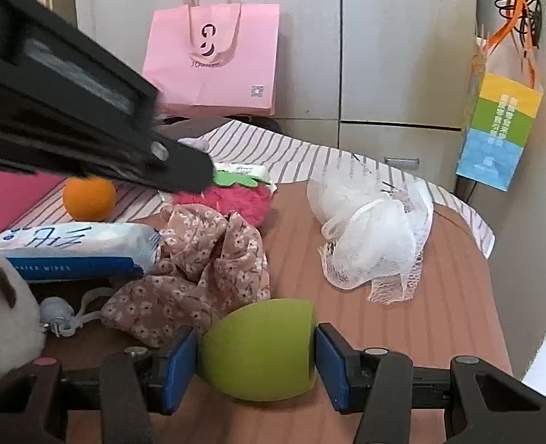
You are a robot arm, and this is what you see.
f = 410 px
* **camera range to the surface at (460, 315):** 8.6 inches
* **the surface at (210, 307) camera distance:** 7.7 inches
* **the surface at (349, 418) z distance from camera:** 6.4 inches
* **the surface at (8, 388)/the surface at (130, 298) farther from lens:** the surface at (130, 298)
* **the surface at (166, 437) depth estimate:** 6.0 inches
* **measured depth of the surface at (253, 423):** 6.3 inches
